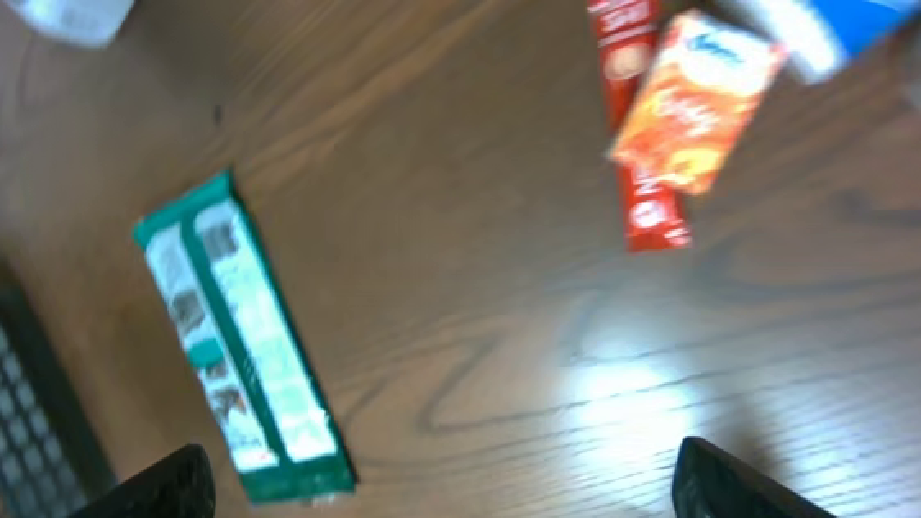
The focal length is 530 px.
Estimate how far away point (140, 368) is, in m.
0.59
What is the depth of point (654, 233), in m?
0.31
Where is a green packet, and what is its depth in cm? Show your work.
Pixel: (197, 236)
Opposite edges: (179, 198), (309, 497)
Size in pixels = √((309 - 179)² + (497 - 198)²) = 326 px
Real size ≈ 30.1 cm
Distance = focal length × real size / size in pixels = 530 × 30.1 / 326 = 48.9 cm
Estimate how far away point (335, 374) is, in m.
0.46
